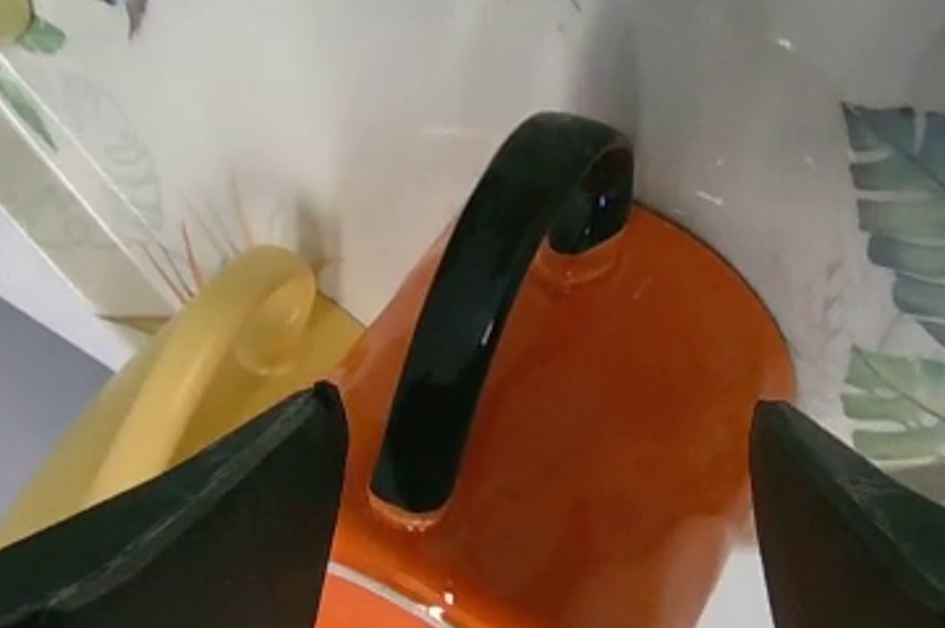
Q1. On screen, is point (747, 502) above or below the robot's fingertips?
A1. below

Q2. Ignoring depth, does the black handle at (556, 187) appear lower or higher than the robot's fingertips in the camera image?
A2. higher

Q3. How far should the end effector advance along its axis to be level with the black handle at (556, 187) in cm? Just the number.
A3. 3.3

